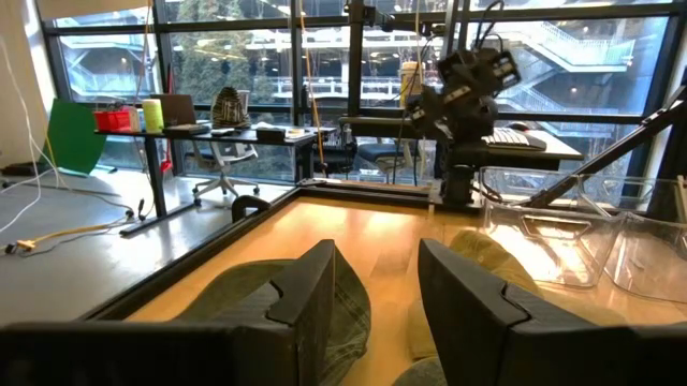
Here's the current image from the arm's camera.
Q: Looking at this photo, what's the depth of pixel <589, 291>? Answer in a sentence.
A: Its depth is about 0.46 meters.
Q: Would you say pixel <598, 270> or pixel <119, 35> is farther from the camera? Answer in a sentence.
A: Pixel <119, 35> is deeper.
Q: Along the viewing direction, how far away is pixel <177, 202>? Tell me briefly.
A: Roughly 3.22 meters from the viewpoint.
Q: What's the z-distance of pixel <503, 28> from the camera? Answer in a sentence.
A: The depth is 3.00 meters.
